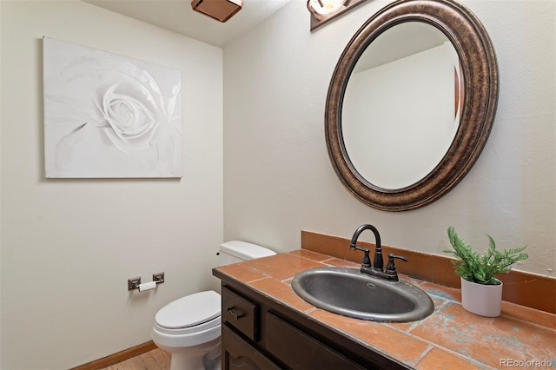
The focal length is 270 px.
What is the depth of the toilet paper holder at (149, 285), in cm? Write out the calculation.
Endpoints: (127, 286), (164, 279)
Physical size ≈ 27.4 cm
Apparent size = sqrt((164 - 127)^2 + (286 - 279)^2) = 38 px
Distance = focal length * physical size / apparent size = 270 * 27.4 / 38 = 194.7 cm
